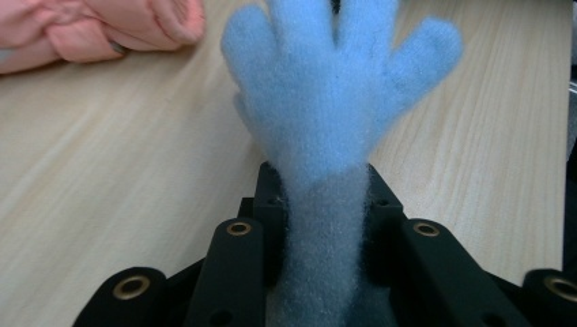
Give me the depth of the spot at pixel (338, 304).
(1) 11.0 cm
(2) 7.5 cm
(2) 7.5 cm
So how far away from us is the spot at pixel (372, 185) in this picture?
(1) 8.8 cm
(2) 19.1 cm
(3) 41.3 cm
(1) 8.8 cm
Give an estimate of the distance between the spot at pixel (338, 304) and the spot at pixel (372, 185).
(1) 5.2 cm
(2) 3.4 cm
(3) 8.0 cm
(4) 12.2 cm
(2) 3.4 cm
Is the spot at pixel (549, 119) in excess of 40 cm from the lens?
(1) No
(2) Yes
(1) No
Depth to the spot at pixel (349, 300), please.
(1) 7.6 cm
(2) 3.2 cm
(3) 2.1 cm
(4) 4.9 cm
(1) 7.6 cm
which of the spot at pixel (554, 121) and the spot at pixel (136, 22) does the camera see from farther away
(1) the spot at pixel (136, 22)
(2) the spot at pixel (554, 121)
(2) the spot at pixel (554, 121)
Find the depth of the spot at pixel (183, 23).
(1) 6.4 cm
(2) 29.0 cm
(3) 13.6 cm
(3) 13.6 cm
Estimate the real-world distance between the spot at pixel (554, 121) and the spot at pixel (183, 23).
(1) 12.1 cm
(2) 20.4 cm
(2) 20.4 cm
